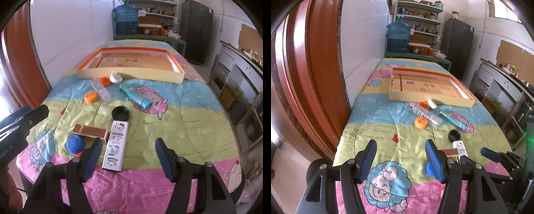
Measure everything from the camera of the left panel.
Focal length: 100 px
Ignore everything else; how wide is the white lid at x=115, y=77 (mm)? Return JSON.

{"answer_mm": 31}

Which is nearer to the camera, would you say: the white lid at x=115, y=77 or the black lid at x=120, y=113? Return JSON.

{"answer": "black lid"}

